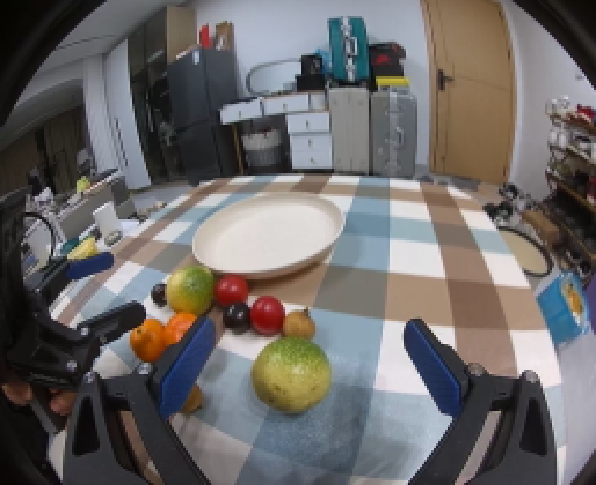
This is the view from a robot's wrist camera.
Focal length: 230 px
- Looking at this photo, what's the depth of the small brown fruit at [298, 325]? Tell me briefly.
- 6.4 inches, roughly.
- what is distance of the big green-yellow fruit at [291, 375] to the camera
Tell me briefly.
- The depth is 4.3 inches.
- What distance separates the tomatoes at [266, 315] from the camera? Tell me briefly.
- The tomatoes at [266, 315] sits about 6.7 inches away.
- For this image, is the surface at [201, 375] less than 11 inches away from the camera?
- yes
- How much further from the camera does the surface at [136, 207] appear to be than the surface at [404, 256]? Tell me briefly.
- Around 72.0 inches, I think.
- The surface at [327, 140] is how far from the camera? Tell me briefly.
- I'd say 63.2 inches.
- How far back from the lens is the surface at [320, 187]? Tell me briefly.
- The camera is 17.5 inches from the surface at [320, 187].
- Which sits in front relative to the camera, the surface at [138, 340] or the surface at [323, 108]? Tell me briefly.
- The surface at [138, 340], it seems.
